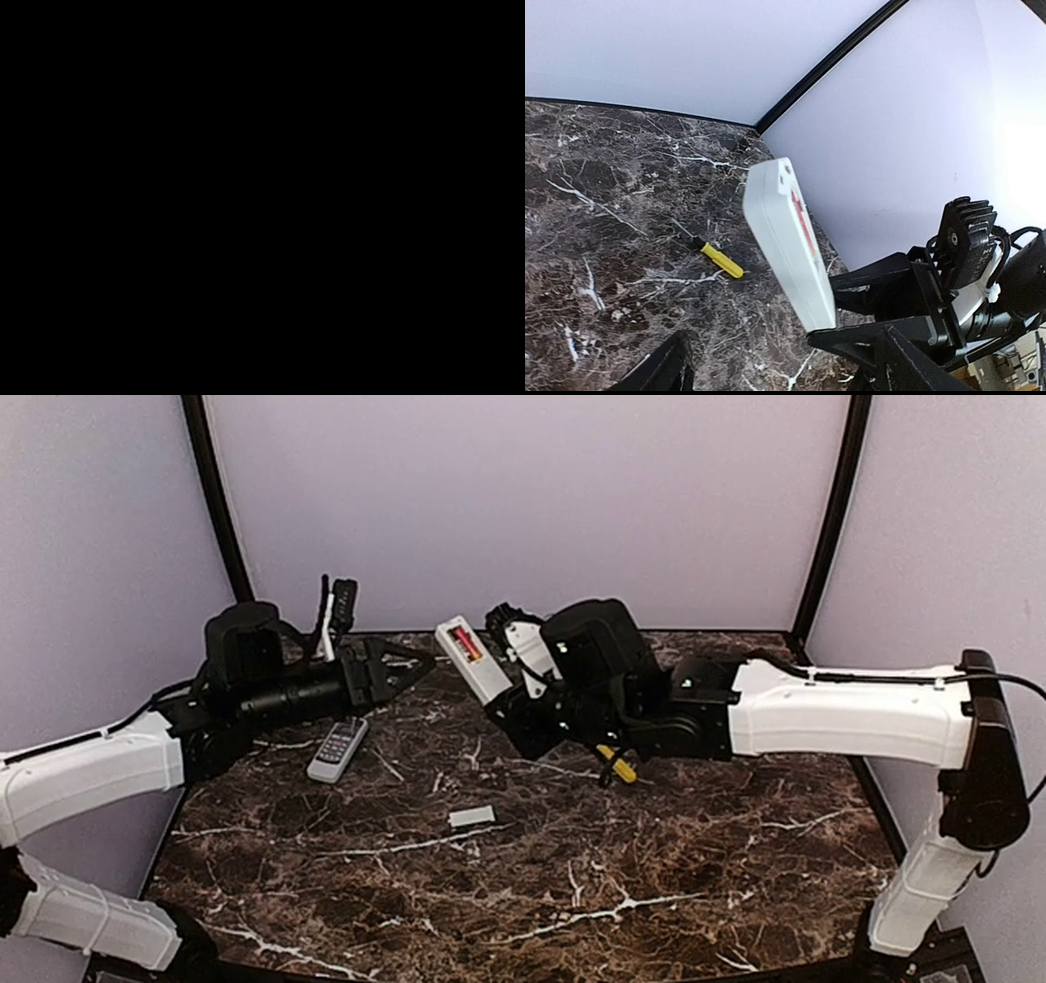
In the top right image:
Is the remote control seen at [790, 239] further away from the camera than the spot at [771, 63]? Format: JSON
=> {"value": false}
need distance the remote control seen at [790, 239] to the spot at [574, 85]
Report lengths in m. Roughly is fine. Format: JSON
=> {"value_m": 0.52}
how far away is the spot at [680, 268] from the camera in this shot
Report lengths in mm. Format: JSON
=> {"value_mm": 387}
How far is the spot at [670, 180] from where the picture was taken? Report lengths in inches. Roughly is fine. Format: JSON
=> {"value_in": 19}
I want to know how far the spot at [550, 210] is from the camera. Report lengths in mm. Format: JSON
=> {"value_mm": 277}
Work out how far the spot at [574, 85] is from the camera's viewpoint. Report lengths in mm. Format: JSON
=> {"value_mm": 388}
